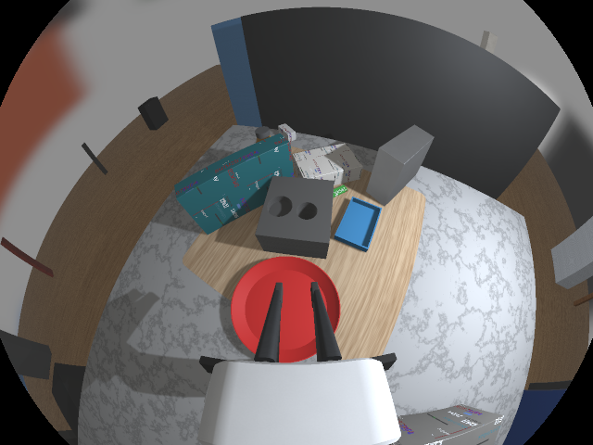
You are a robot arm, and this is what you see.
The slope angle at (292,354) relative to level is 38°.
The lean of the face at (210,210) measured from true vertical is 0°.
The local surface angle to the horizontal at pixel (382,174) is 90°.
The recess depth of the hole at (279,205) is 0.016 meters.
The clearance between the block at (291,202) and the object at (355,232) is 0.011 meters.
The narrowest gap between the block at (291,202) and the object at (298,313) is 0.011 meters.
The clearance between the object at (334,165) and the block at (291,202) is 0.019 meters.
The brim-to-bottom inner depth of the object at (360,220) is 0.013 meters.
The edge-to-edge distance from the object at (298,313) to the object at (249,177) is 0.129 meters.
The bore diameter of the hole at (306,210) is 0.036 meters.
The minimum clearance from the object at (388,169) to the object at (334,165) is 0.035 meters.
